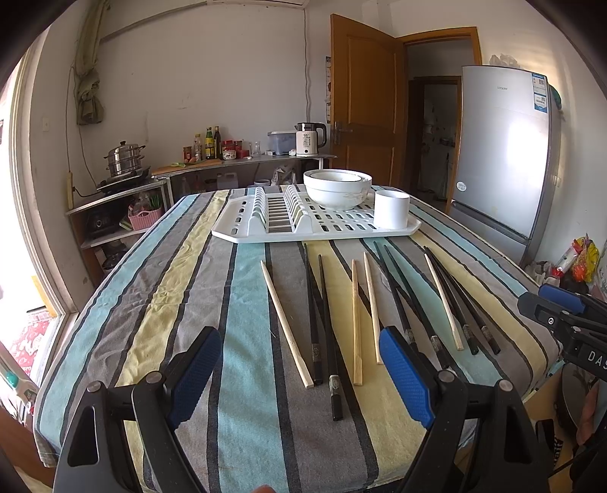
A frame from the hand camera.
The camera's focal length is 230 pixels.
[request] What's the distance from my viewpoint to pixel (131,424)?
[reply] Close to 0.114 meters.
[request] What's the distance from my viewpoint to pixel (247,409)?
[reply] Close to 0.145 meters.
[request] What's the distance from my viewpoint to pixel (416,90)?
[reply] Close to 2.465 meters.
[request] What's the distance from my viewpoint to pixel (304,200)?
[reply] Close to 0.571 meters.
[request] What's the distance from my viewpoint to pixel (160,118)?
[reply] Close to 1.273 meters.
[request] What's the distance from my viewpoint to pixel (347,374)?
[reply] Close to 0.173 meters.
